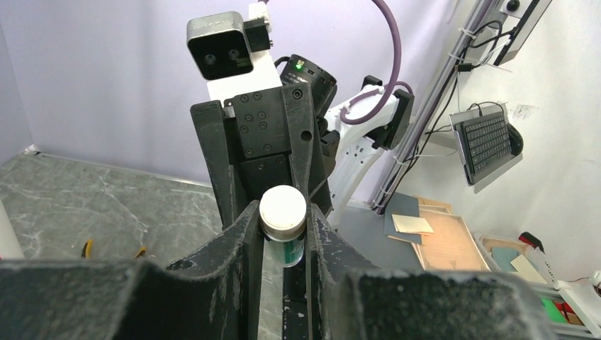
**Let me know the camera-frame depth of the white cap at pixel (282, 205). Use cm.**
Its depth is about 12.0 cm.

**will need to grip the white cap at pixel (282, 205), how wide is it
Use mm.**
Close to 18 mm.

